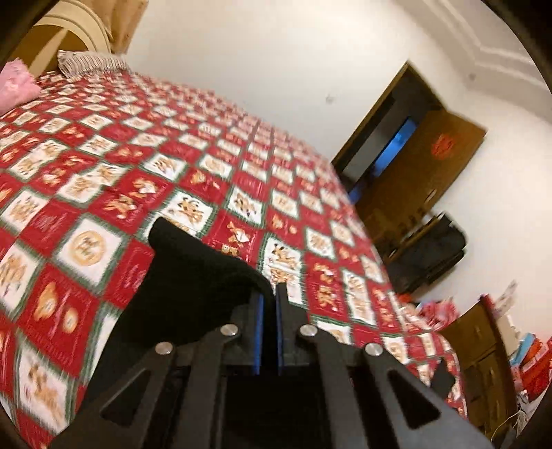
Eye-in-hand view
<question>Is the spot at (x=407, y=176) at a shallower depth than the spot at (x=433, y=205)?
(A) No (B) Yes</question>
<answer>A</answer>
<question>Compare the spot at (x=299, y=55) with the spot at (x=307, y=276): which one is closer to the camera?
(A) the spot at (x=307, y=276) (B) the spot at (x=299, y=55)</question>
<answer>A</answer>
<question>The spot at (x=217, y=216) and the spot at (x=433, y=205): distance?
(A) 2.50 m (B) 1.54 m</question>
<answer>A</answer>
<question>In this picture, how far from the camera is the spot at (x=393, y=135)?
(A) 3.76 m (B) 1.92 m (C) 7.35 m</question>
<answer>A</answer>
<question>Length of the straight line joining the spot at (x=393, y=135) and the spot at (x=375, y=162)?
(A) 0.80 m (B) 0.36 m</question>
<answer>A</answer>
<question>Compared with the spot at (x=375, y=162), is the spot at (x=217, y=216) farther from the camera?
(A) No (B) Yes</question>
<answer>A</answer>
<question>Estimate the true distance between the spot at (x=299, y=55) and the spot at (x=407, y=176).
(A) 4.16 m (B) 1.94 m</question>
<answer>B</answer>
